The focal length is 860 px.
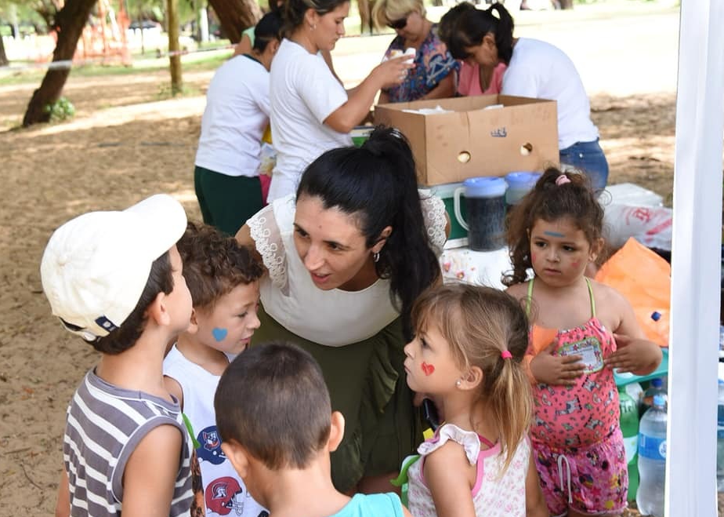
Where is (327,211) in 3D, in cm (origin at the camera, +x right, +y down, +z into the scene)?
(-9, -12, 217)

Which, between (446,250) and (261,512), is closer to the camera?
(261,512)

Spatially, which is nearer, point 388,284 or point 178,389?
point 178,389

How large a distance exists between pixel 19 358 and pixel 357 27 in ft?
82.6

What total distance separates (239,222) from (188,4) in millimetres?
32287

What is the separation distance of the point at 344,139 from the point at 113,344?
2.16 meters

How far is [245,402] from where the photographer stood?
4.80 ft

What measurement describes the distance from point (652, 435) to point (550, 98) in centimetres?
156

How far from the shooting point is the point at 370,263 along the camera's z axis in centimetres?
243

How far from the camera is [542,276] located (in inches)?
97.5

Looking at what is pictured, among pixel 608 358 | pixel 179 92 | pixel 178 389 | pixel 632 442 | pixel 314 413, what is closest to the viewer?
pixel 314 413

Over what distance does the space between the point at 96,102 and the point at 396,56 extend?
39.8ft

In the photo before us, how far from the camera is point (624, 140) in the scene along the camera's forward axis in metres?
8.82

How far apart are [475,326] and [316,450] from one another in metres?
0.57

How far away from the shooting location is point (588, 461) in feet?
8.04

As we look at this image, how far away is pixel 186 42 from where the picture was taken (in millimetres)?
37416

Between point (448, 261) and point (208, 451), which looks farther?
point (448, 261)

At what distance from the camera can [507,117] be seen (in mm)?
3304

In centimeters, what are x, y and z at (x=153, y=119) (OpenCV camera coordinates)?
(-301, -200, 1235)

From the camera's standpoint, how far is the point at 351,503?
4.65 ft

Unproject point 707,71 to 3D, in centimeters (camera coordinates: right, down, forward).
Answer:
(59, -32, 147)

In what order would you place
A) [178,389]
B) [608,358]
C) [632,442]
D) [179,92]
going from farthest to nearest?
[179,92]
[632,442]
[608,358]
[178,389]

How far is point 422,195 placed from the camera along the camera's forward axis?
2494 mm
